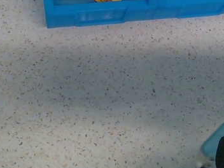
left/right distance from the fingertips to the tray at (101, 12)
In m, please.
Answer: right: 0.004 m
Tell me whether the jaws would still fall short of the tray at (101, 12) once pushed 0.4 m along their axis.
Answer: nope
